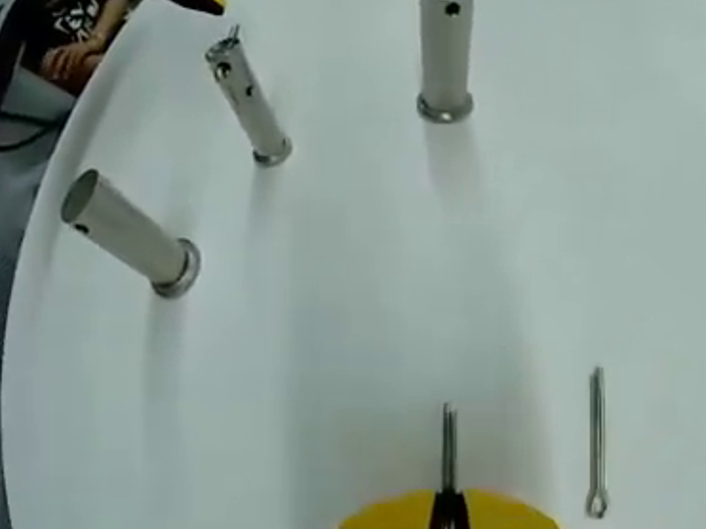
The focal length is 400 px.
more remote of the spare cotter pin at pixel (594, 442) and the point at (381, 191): the point at (381, 191)
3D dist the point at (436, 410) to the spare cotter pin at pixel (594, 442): 55 mm
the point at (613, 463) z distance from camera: 103 mm
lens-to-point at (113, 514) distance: 129 mm
